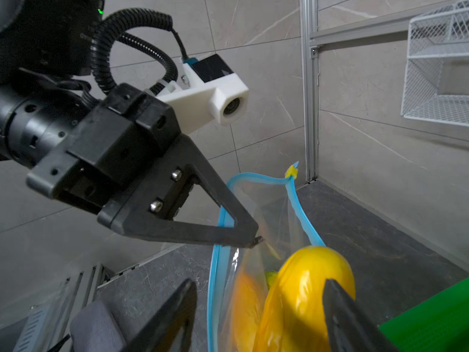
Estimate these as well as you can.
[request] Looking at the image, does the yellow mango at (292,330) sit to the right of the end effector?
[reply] yes
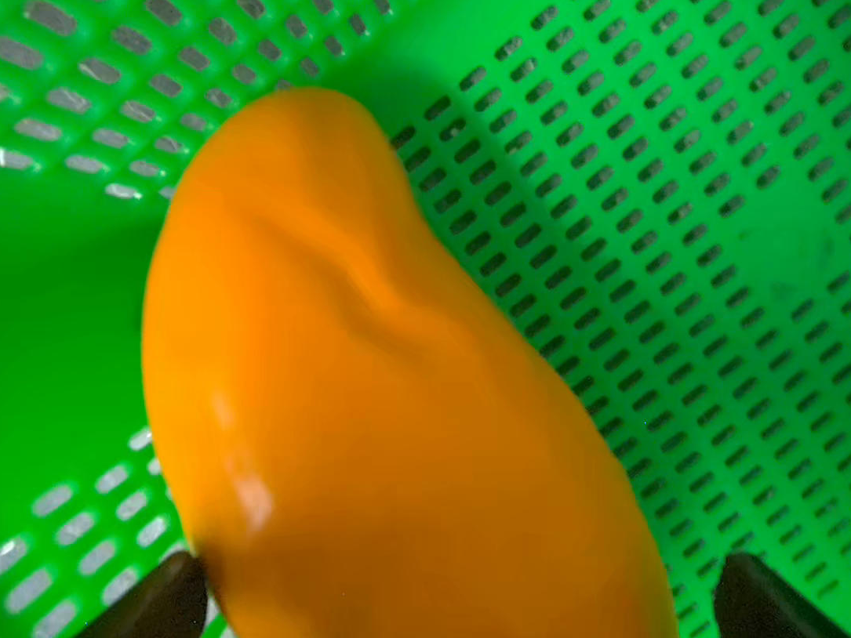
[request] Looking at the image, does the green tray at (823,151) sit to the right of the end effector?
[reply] yes
